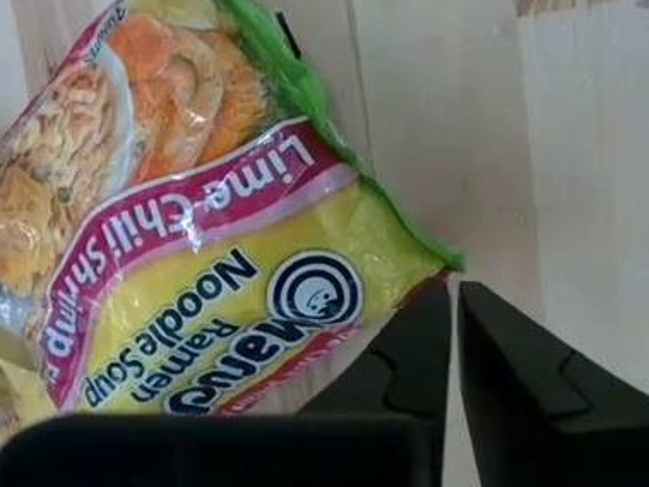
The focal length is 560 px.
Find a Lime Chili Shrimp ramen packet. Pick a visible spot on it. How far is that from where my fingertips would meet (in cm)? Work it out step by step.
Where the fingertips would meet: pixel (456, 302), depth ≈ 10.9 cm
Lime Chili Shrimp ramen packet: pixel (175, 240), depth ≈ 13.6 cm
Forward = object depth - fingertip depth = 13.6 - 10.9 = 2.7 cm
Right of the fingertips ≈ -6.6 cm
Down from the fingertips ≈ -1.0 cm
Straight-line distance = √(forward² + right² + down²) = √(2.7² + (-6.6)² + (-1.0)²) = 7.2 cm
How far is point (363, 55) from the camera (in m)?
0.15
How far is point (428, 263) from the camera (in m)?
0.14
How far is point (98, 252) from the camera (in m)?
0.14
